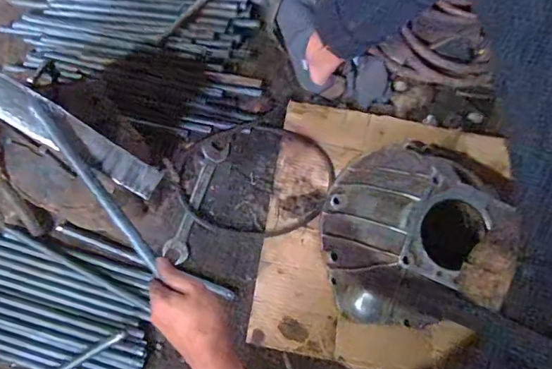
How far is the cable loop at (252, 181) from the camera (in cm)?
84.7
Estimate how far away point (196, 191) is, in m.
0.845
